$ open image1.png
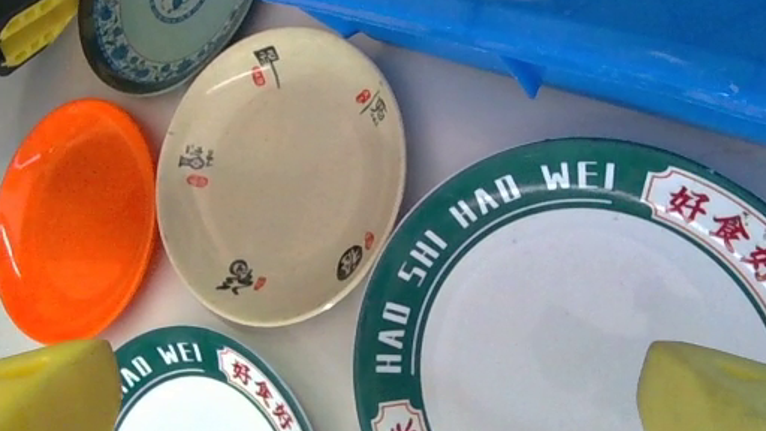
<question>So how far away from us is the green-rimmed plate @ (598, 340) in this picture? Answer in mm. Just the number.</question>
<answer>224</answer>
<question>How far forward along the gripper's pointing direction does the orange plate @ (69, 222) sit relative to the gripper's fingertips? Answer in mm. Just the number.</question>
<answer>243</answer>
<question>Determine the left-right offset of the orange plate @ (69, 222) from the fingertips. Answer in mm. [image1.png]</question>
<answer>left 195</answer>
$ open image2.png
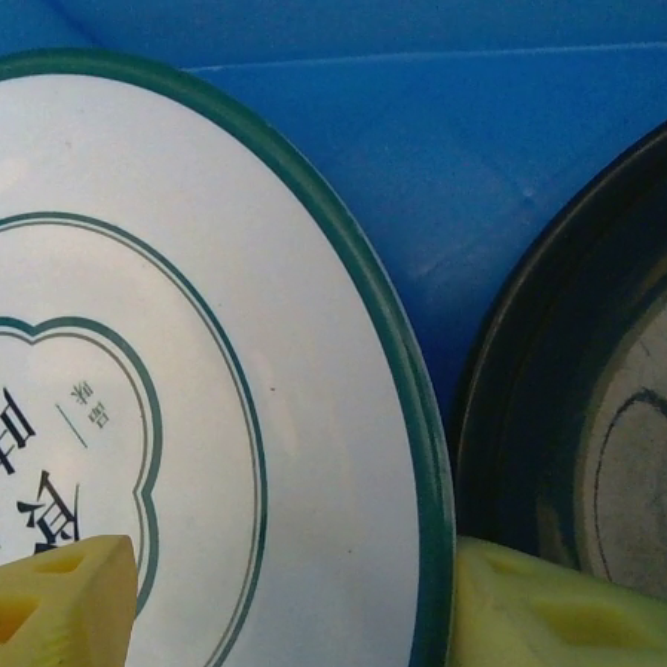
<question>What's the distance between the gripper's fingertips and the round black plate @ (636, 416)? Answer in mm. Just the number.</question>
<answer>67</answer>
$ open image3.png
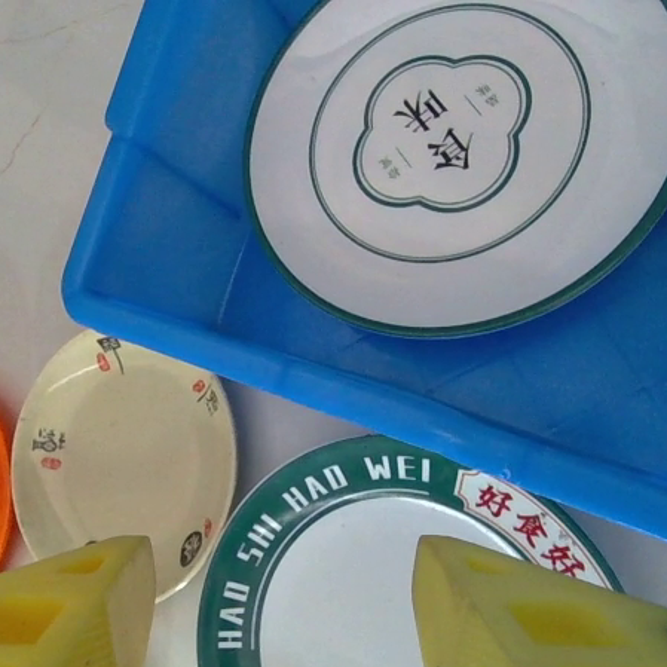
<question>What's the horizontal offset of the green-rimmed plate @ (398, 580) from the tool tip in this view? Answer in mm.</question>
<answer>right 49</answer>
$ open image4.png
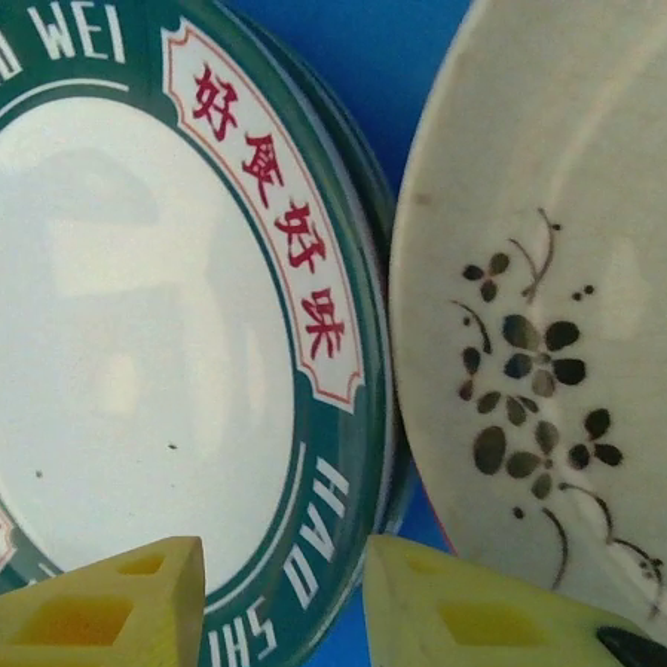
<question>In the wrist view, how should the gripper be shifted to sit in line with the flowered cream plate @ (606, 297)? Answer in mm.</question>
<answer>right 47, up 42</answer>
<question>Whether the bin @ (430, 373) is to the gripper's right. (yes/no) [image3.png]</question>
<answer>Yes</answer>
